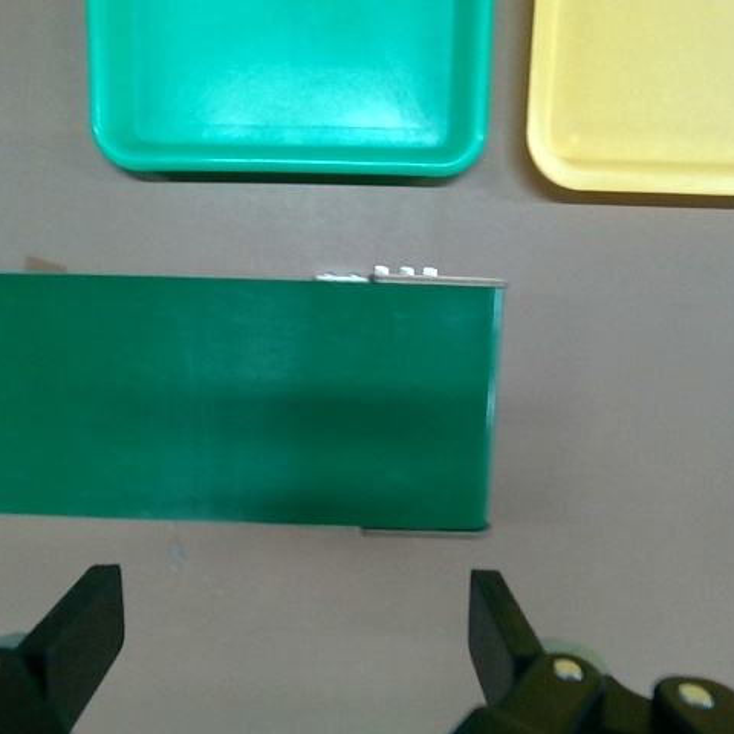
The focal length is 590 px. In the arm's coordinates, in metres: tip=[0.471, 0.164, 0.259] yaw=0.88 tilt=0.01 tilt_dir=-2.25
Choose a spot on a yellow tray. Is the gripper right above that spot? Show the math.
Yellow tray: at (679, 107)
Where the gripper would land: (322, 431)
Offset right in the picture ≈ 0.242 m
Offset up in the picture ≈ 0.205 m
Picture right, in the arm's axes = (cos(yaw), sin(yaw)) = (cos(0.88), sin(0.88)) = (0.637, 0.771)
Picture up, in the arm's axes = (-sin(yaw), cos(yaw)) = (-0.771, 0.637)
Move = offset right × picture right + offset up × picture up = 0.242 × (0.637, 0.771) + 0.205 × (-0.771, 0.637) = (-0.004, 0.317) m
New position = tip + move = (0.471, 0.164) + (-0.004, 0.317) = (0.467, 0.481) m
Length of the move = √((-0.004)² + 0.317²) = 0.317 m
Lined up (within 0.02 m)? 0.317 ≥ 0.02, so no
